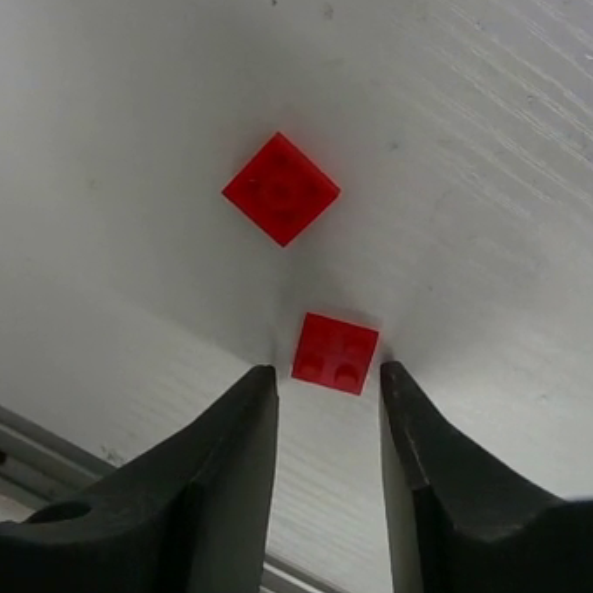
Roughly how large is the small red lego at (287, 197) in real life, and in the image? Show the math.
Real span ≈ 1.6 cm
Edges: (249, 161), (313, 221)
Span in the image = √((313 - 249)² + (221 - 161)²) = 88 px
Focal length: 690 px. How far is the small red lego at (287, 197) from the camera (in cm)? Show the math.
Depth = focal length · real span / span in the image = 690 · 1.6 / 88 = 12.5 cm
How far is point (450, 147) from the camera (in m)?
0.123
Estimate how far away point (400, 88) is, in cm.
11.9
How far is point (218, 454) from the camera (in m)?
0.094
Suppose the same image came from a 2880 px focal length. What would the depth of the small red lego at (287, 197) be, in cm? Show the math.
Depth = focal length · real span / span in the image = 2880 · 1.6 / 88 = 52.4 cm
